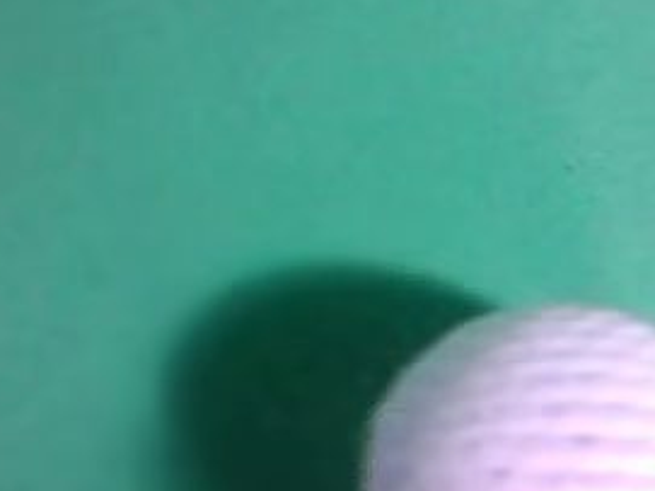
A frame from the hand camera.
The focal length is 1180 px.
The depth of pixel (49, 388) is 164 mm.
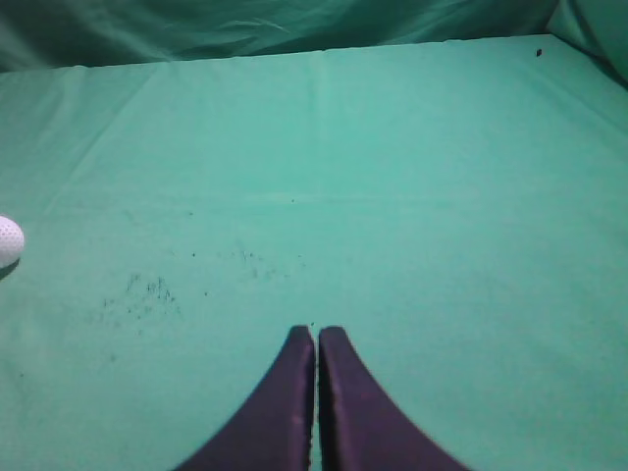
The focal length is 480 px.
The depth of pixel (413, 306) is 298 mm.
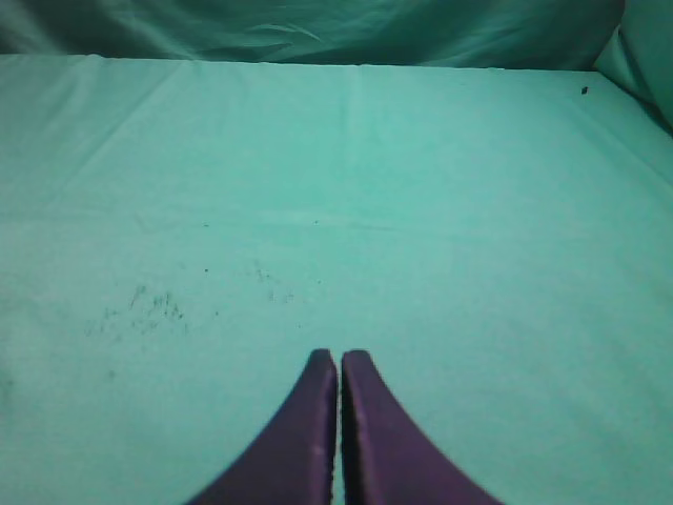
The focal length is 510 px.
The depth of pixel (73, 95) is 606 mm.
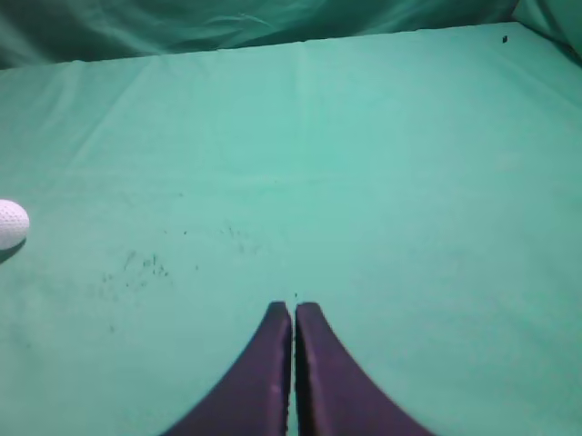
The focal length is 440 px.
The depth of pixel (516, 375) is 235 mm.
